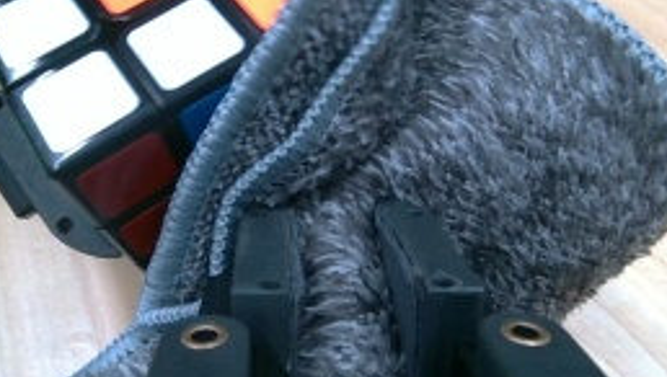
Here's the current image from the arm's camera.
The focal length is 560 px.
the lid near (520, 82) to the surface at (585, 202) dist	No lid in this image.
farthest of the surface at (55, 331) and the shaggy grey microfibre cloth near (502, 138)	The surface at (55, 331).
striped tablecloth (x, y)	No striped tablecloth visible.
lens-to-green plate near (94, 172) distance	Not in the image.
